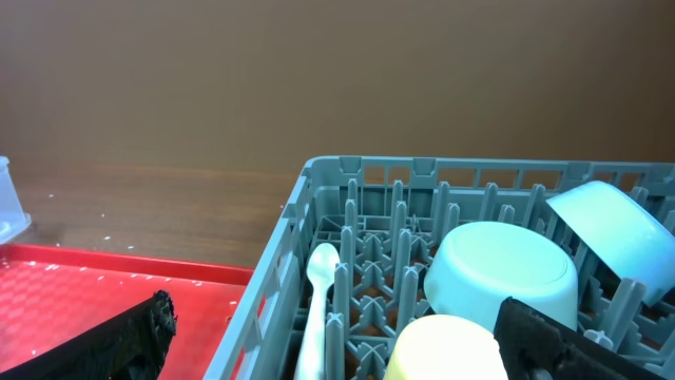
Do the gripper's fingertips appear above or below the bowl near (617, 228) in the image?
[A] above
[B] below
B

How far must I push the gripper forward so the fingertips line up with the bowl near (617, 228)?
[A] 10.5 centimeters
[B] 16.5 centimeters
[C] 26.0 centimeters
B

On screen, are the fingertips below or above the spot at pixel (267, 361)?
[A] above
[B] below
A

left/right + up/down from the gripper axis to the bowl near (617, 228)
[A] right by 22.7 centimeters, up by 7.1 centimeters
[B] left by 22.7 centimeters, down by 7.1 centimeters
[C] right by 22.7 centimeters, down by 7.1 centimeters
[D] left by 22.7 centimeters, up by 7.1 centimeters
C

